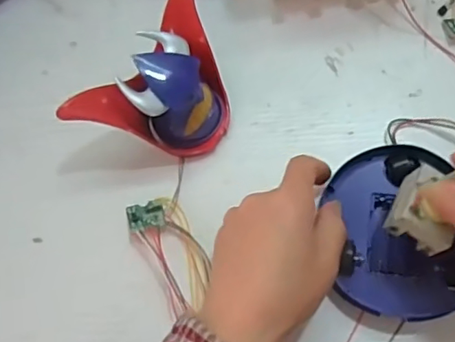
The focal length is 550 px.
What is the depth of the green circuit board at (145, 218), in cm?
38.8
